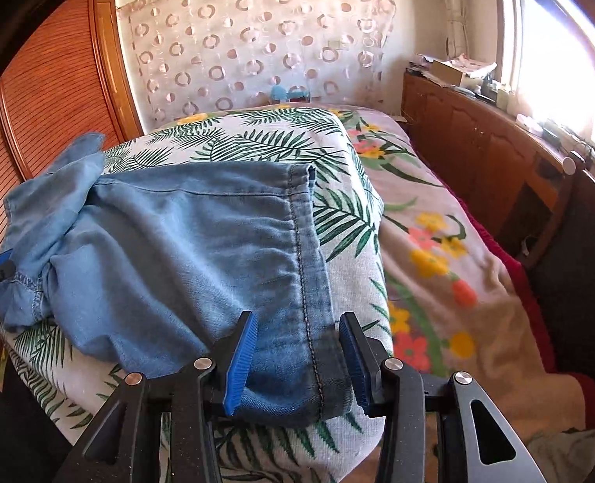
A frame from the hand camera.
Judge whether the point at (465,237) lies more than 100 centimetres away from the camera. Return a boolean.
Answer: False
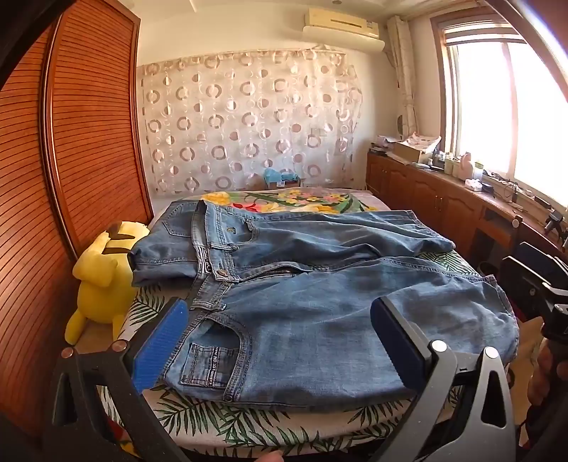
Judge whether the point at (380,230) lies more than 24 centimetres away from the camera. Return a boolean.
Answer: True
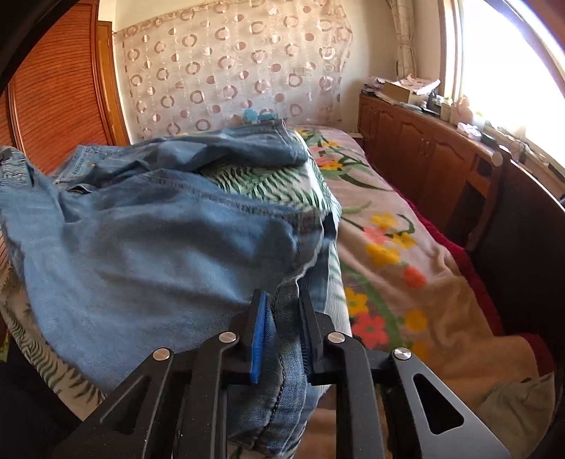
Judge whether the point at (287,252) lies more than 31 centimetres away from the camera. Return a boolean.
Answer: False
